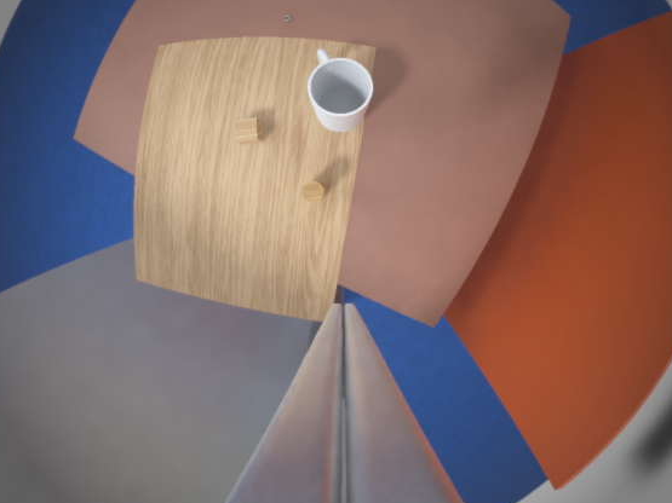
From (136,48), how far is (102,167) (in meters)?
1.288

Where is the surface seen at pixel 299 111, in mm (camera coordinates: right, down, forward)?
(-54, -208, 372)

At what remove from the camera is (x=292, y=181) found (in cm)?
40.0

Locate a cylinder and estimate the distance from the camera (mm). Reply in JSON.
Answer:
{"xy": [314, 191], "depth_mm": 342}

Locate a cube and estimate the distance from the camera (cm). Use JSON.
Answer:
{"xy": [248, 131], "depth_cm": 35.0}

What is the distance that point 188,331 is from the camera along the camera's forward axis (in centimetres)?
62.5

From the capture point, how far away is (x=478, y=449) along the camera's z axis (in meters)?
1.696

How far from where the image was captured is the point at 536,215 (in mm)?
426

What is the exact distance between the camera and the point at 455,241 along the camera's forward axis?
1.381ft

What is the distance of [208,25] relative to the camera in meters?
0.328

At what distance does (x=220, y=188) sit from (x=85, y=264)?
1.910ft

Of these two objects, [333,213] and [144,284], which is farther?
[144,284]

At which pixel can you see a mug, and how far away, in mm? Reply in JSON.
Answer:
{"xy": [339, 92], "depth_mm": 360}

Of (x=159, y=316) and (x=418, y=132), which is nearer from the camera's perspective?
(x=418, y=132)

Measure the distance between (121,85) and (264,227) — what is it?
0.422 metres

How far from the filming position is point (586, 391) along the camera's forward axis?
19.9 cm

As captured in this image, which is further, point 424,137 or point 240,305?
point 240,305

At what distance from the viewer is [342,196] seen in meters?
0.405

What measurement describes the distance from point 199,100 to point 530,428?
68.9cm

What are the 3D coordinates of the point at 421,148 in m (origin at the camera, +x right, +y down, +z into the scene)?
(0.131, -0.156, 0.384)
